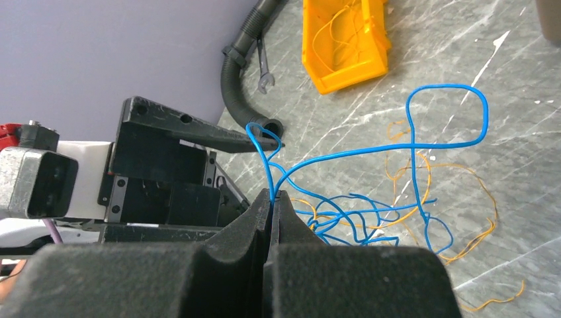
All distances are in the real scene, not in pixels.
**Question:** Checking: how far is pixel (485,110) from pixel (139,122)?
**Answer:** Around 370 mm.

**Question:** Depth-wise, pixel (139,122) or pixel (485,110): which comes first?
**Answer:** I'd say pixel (139,122).

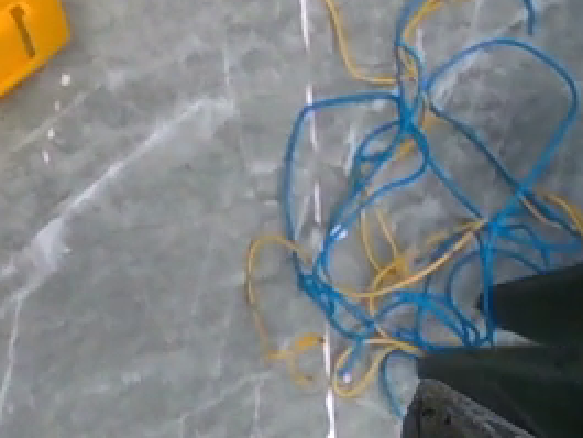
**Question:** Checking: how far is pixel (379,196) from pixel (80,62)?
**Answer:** Around 137 mm.

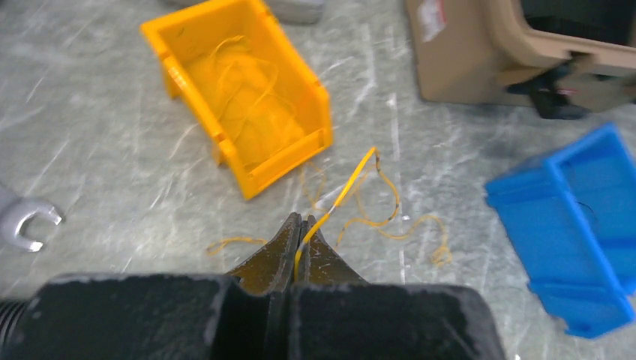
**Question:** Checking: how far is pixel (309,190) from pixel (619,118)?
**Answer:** Around 665 mm.

